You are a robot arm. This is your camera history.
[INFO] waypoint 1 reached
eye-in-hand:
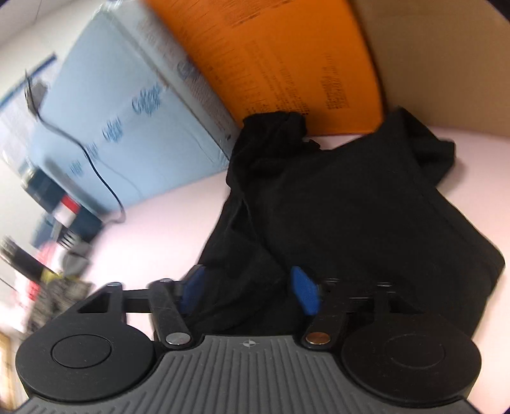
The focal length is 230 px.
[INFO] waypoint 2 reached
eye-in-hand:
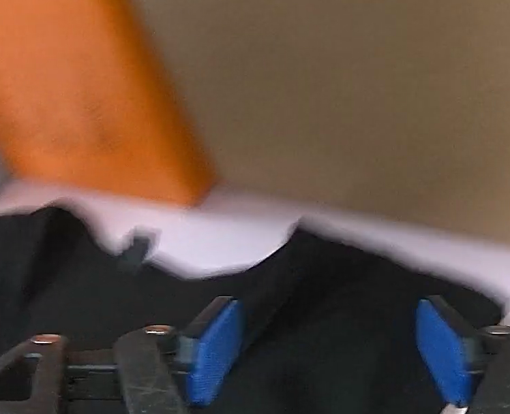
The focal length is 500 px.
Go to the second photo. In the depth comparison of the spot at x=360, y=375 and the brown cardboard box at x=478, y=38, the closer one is the brown cardboard box at x=478, y=38.
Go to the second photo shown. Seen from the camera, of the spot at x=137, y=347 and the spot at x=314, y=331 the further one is the spot at x=314, y=331.
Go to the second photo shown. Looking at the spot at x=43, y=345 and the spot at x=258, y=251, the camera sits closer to the spot at x=43, y=345.
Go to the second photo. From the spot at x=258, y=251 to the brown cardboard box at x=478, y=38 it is 0.14 metres.
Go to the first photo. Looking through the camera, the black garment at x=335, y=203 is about 0.16 metres away.
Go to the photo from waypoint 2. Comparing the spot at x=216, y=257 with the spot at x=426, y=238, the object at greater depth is the spot at x=216, y=257.
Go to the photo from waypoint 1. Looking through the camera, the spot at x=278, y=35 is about 0.19 metres away.
